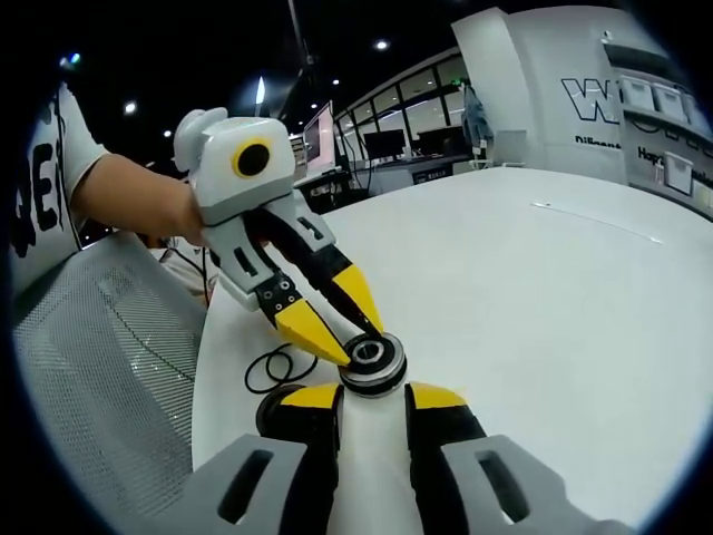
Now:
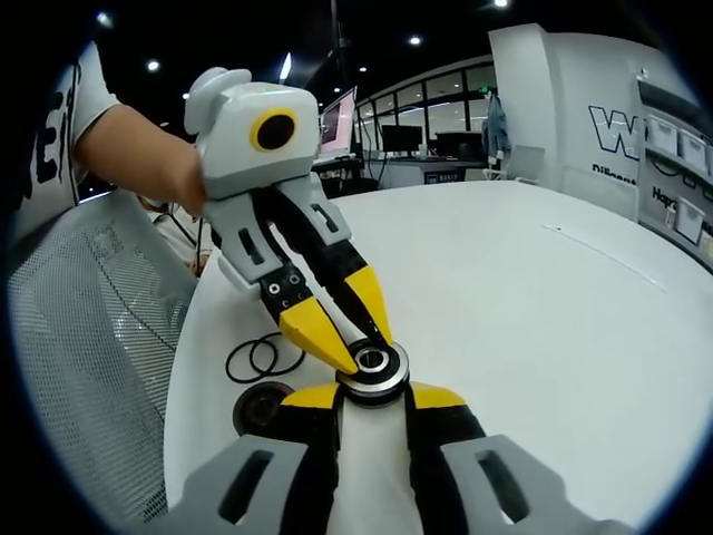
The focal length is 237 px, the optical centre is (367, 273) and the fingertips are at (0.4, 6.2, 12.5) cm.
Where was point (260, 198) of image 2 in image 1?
[249, 219]
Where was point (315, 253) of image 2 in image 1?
[306, 261]
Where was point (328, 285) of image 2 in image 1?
[321, 288]
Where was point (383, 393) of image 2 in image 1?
[381, 380]
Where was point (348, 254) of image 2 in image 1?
[333, 257]
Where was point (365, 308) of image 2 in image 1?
[354, 302]
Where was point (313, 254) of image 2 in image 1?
[304, 262]
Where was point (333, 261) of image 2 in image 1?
[321, 265]
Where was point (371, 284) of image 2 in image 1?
[358, 281]
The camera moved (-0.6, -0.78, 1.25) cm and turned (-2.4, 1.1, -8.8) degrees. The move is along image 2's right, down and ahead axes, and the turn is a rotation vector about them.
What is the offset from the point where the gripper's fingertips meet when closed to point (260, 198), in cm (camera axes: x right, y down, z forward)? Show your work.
Same point in image 1: (249, 219)
Lens distortion: too large to triangulate
Depth by eye ≈ 13.3 cm
Right of the camera ≈ -6.8 cm
Down from the camera ≈ -4.7 cm
Offset = (right, down, depth) - fingertips = (-6.8, -4.7, 13.3) - (0.4, 6.2, 12.5) = (-7.2, -10.9, 0.8) cm
If I closed now, would that point be between the fingertips? no
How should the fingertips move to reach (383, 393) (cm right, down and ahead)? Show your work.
Same point in image 1: (381, 380)
Lens distortion: too large to triangulate
Depth by eye ≈ 11.6 cm
Right of the camera ≈ 0.9 cm
Down from the camera ≈ 6.5 cm
Offset = (right, down, depth) - fingertips = (0.9, 6.5, 11.6) - (0.4, 6.2, 12.5) = (0.5, 0.3, -0.9) cm
If I closed now, would that point be between the fingertips? yes
